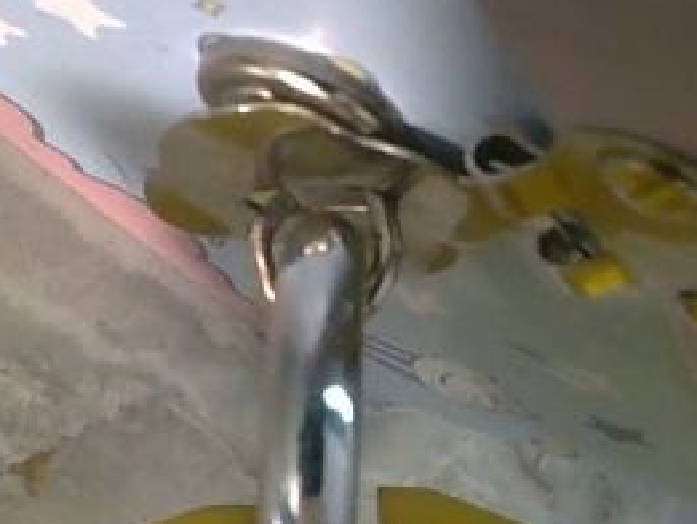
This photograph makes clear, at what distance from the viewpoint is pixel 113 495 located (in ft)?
0.398

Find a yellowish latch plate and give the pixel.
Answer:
(596, 204)

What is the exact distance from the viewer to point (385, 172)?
0.068 meters

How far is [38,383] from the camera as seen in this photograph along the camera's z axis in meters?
0.107

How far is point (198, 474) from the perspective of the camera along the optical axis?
0.134 metres

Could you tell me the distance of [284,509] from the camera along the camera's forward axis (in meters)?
0.066

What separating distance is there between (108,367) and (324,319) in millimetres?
54

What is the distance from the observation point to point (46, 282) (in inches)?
4.13

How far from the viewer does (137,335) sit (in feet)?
0.389

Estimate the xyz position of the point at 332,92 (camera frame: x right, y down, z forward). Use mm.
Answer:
(-1, -10, 64)

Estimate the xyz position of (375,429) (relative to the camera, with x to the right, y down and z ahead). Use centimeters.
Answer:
(0.4, 2.6, 16.7)

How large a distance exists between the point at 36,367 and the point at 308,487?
1.97 inches

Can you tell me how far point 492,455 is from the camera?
0.200m

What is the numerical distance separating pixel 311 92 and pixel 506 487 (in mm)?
155
